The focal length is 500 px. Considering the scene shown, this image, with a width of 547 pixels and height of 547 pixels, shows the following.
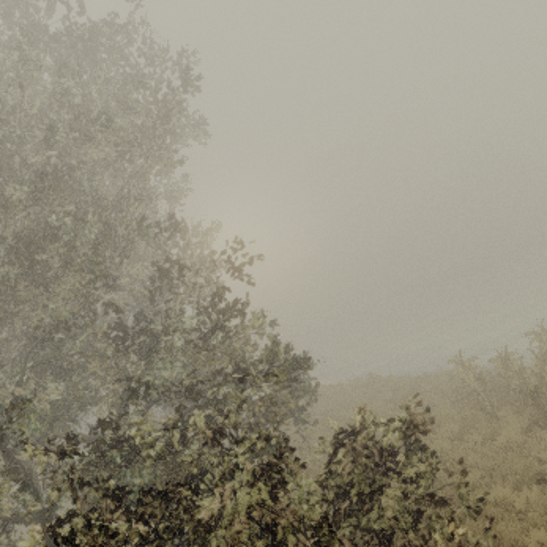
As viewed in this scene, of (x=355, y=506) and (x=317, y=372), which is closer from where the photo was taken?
(x=355, y=506)

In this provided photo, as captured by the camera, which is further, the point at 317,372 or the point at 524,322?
the point at 317,372

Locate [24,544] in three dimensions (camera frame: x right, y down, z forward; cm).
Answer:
(-201, 219, 379)

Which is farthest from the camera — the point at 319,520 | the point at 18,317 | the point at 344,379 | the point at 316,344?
the point at 316,344

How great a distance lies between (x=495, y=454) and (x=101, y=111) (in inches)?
502

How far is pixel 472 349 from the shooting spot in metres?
29.5

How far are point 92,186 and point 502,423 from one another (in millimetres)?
13183

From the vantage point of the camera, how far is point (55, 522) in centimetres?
532

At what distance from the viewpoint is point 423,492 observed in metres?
10.8

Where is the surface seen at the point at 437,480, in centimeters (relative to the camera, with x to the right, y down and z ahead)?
(410, 538, 1417)

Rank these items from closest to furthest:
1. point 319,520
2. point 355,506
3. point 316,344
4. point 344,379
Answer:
1. point 319,520
2. point 355,506
3. point 344,379
4. point 316,344

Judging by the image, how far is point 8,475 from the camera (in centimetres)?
877

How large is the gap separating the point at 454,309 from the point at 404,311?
15749mm

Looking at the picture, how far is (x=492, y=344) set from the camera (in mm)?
28812

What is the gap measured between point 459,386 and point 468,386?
37.9 inches

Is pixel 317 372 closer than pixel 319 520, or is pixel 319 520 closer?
pixel 319 520
